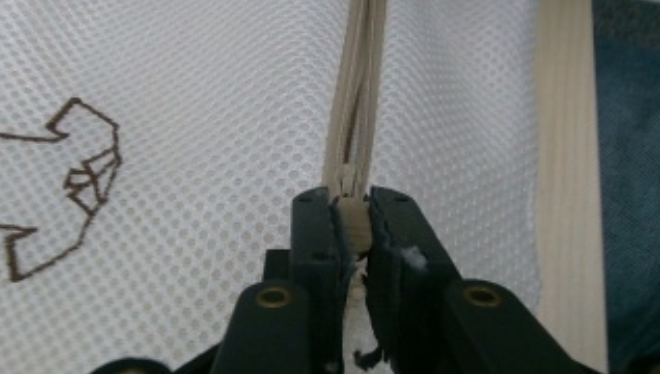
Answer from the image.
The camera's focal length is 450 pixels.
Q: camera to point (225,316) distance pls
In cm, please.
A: Roughly 11.7 cm.
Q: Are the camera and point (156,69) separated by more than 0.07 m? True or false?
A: true
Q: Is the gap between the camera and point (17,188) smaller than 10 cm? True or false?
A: false
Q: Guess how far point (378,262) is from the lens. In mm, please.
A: Close to 90 mm.
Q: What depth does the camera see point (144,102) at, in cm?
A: Maybe 15.9 cm.
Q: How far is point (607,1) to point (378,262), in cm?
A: Looks like 117.6 cm.
